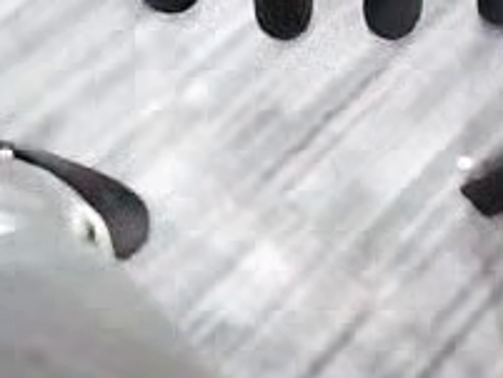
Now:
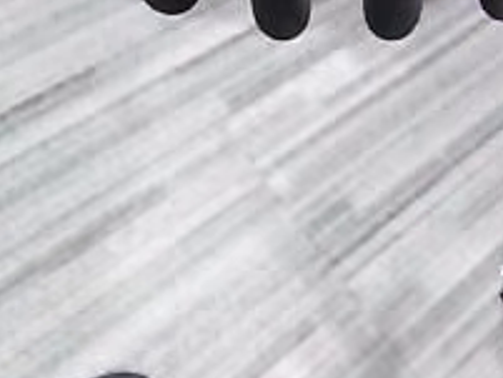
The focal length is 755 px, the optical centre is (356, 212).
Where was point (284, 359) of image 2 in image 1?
[219, 284]
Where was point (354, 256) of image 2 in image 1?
[290, 166]
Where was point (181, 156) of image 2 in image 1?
[82, 76]
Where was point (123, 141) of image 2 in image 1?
[15, 66]
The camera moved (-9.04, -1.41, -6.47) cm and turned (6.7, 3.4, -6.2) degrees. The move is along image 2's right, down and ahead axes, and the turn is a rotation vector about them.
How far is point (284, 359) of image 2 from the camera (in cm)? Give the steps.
In image 1: (219, 284)
Lens distortion: small
With the camera's turn undone = (219, 284) rotated by (-6.7, -3.4, 6.2) degrees = (157, 358)
Shift in x = 157 - 284 = -127 px
Pixels from centre = 157 - 356 = -199 px
Depth = (focal length * move right - pixels from centre * move ahead) / shift = (755 * (-9.04) - (-199) * (-6.47)) / (-127) = (-6825.2 - 1287.53) / (-127) = -8112.73 / (-127) = 63.9 cm
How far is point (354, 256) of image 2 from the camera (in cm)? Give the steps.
In image 1: (290, 166)
Lens distortion: small
With the camera's turn undone = (290, 166) rotated by (-6.7, -3.4, 6.2) degrees = (245, 245)
Shift in x = 245 - 354 = -109 px
Pixels from centre = 245 - 356 = -111 px
Depth = (focal length * move right - pixels from centre * move ahead) / shift = (755 * (-9.04) - (-111) * (-6.47)) / (-109) = (-6825.2 - 718.17) / (-109) = -7543.37 / (-109) = 69.2 cm
